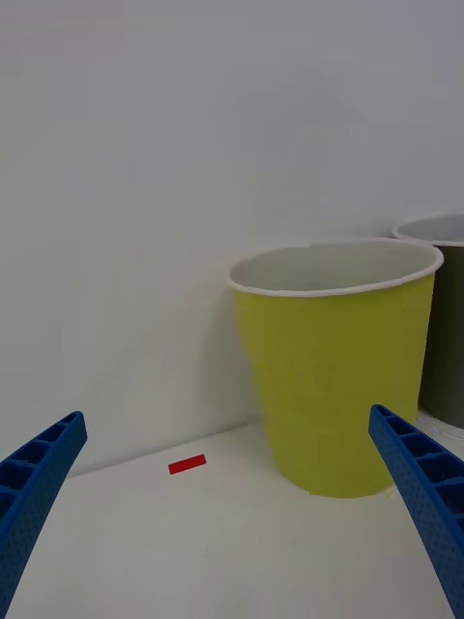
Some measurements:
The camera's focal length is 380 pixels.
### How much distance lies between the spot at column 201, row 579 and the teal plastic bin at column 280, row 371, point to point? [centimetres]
I'd need a view that shows the teal plastic bin, and this one doesn't.

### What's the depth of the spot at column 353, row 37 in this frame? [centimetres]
Looks like 43 centimetres.

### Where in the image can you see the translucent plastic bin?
No translucent plastic bin in view, so I can't say.

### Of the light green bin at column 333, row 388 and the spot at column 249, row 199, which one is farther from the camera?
My answer is the spot at column 249, row 199.

